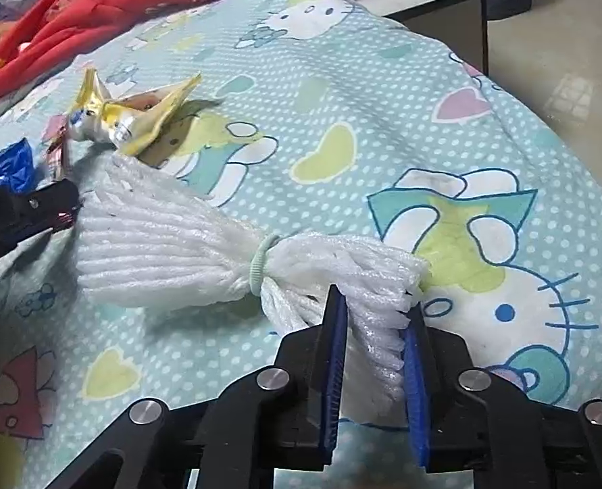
If you measured straight from the spot at x=469, y=261 to the spot at x=241, y=334 with a ruler, what would you get? Roughly is fine.
3 in
need distance the spot at x=428, y=24 to the spot at x=146, y=242
Roughly is fine.
27 in
The spot at x=378, y=152 from the spot at x=539, y=40, distance? Roughly is fine.
51 in
In terms of distance to the camera, which is greater: the spot at x=386, y=373 or the spot at x=428, y=24?
the spot at x=428, y=24
